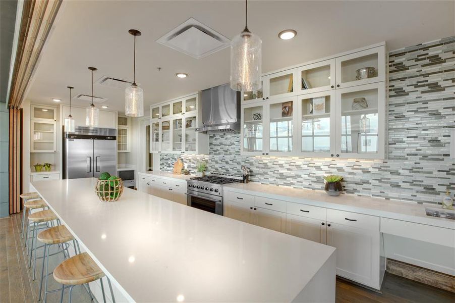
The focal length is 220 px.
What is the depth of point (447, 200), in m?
2.029
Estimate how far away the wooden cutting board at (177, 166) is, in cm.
488.7
